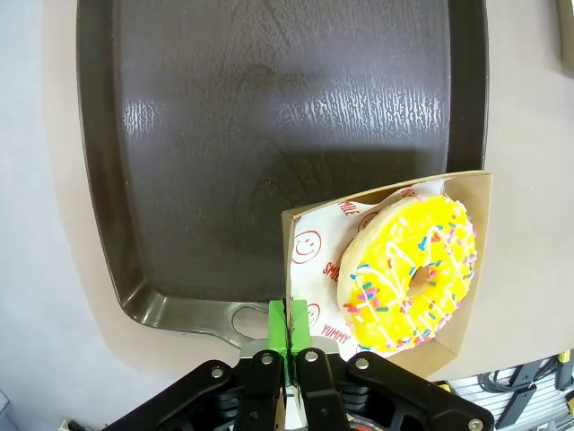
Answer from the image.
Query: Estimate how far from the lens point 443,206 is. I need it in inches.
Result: 6.0 inches
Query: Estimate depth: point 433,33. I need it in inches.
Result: 7.3 inches
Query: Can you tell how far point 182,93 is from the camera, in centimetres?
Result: 21.3 centimetres
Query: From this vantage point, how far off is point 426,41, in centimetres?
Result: 18.8 centimetres
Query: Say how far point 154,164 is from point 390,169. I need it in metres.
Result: 0.176 metres
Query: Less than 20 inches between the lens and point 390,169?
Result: Yes
